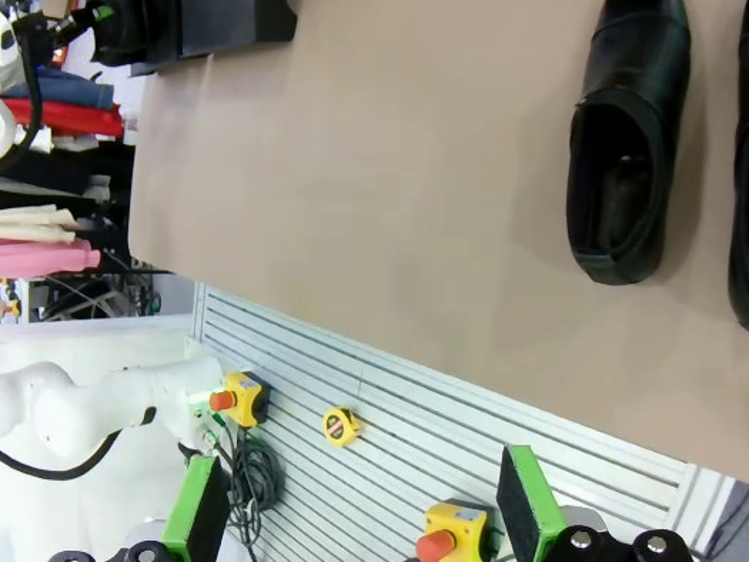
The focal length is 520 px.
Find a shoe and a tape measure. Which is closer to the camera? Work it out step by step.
Shoe: at (637, 72), depth ≈ 28.9 cm
Tape measure: at (340, 421), depth ≈ 80.0 cm
Depths: 28.9 < 80.0
Closer to the camera: shoe
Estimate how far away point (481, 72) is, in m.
0.455
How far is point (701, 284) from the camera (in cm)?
33.6
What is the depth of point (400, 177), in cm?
53.6
